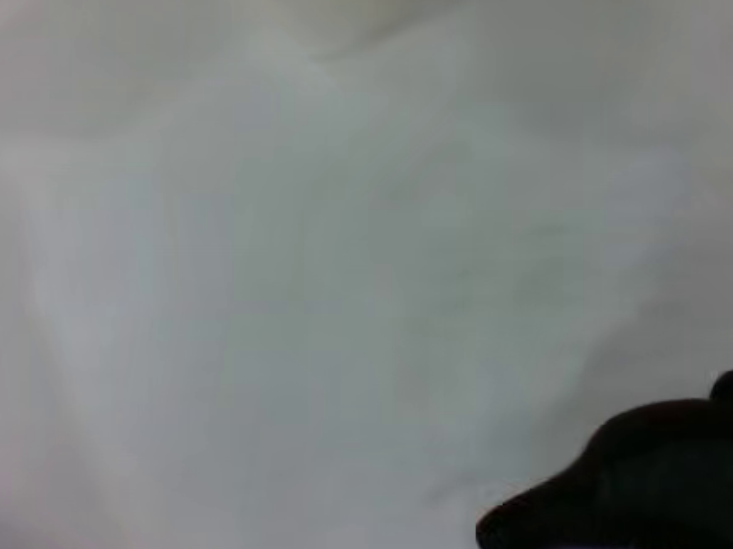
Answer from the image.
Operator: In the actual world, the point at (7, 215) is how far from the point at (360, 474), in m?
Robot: 0.156
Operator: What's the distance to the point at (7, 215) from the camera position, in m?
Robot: 0.351
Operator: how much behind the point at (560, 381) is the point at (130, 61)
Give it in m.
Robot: 0.077
